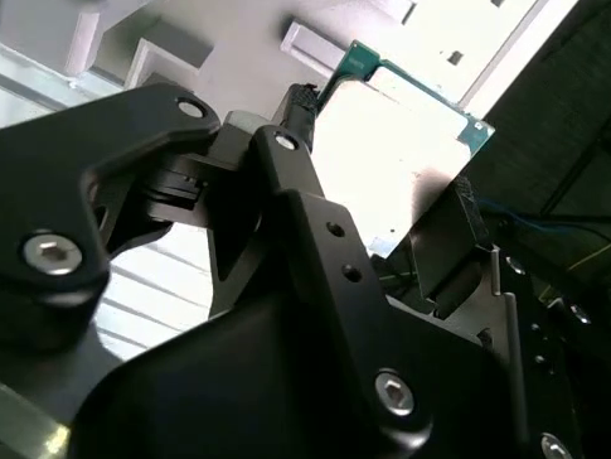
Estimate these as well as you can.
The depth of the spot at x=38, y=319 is 62 mm.
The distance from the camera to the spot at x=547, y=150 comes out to 1215 mm.
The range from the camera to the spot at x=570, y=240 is 1344 mm.
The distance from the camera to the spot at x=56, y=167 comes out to 78 mm.
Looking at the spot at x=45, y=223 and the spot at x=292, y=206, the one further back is the spot at x=292, y=206.
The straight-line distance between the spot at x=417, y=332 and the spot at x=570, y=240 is 1443 mm.
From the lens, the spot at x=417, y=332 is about 91 mm away.
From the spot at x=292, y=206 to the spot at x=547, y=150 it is 1290 mm.
